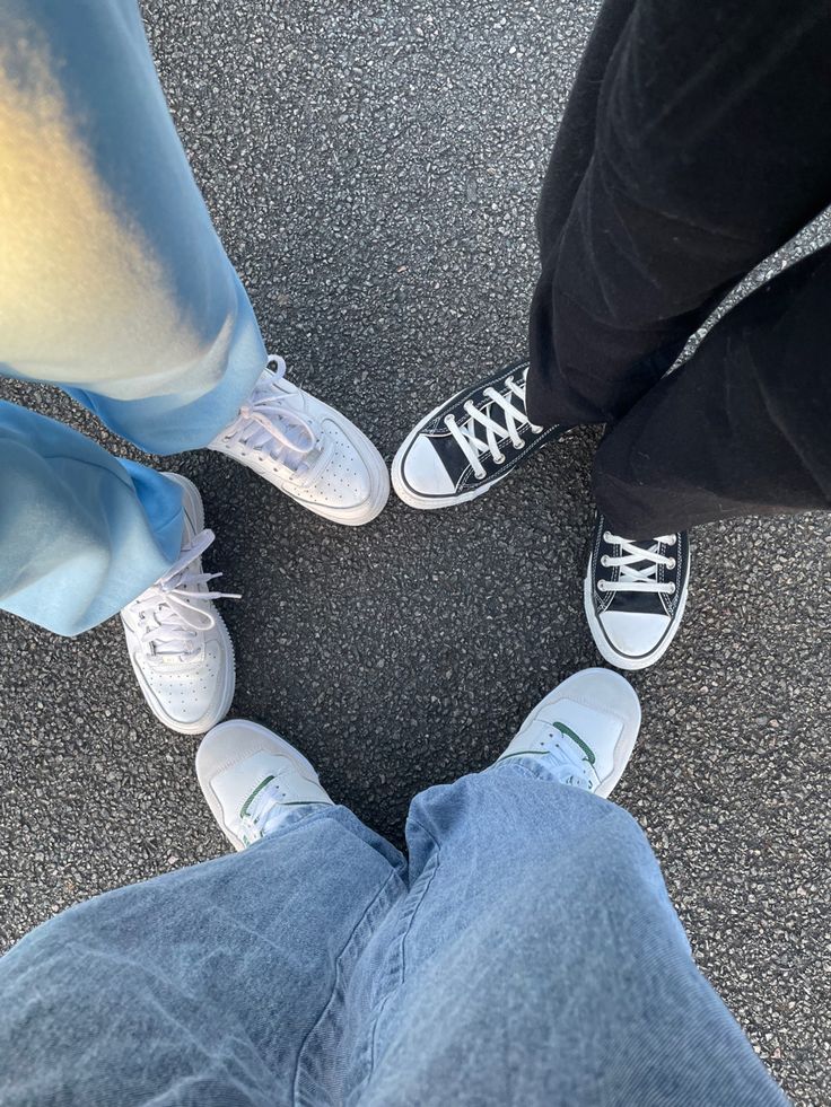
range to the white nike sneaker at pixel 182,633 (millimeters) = 900
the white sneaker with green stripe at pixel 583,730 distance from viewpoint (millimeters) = 888
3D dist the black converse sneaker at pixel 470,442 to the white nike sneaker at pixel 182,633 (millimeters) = 336
